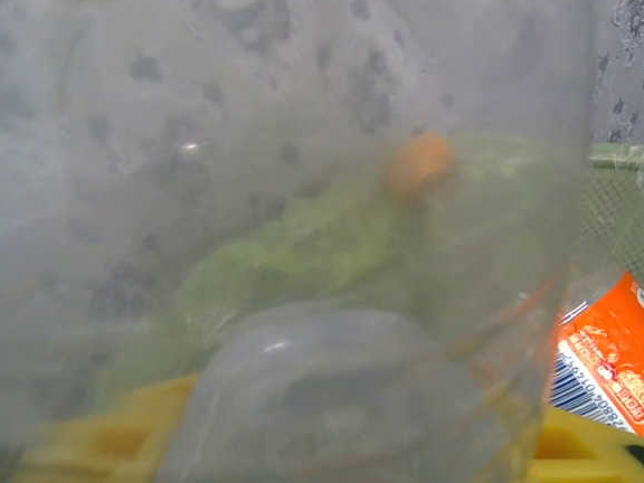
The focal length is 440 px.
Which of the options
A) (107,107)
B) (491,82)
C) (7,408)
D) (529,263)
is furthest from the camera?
(491,82)

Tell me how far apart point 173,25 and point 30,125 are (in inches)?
2.97

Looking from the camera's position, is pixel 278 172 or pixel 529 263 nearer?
pixel 529 263

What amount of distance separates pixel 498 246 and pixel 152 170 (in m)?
0.178

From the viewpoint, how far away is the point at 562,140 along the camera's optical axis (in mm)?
344

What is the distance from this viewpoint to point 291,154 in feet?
0.812

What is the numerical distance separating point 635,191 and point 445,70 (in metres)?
0.130

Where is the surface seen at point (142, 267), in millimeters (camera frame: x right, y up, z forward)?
(-100, -15, 244)

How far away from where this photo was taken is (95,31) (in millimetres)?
179

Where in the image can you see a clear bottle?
(332, 303)

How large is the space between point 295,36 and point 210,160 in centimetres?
7.6

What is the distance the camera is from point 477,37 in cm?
26.4

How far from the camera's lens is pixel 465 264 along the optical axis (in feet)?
0.709

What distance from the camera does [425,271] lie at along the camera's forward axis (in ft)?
0.701

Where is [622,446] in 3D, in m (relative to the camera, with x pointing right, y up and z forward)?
(0.042, -0.029, 0.061)

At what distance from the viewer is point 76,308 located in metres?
0.239

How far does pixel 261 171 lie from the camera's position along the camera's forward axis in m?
0.246

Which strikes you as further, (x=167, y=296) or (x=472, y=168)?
(x=167, y=296)
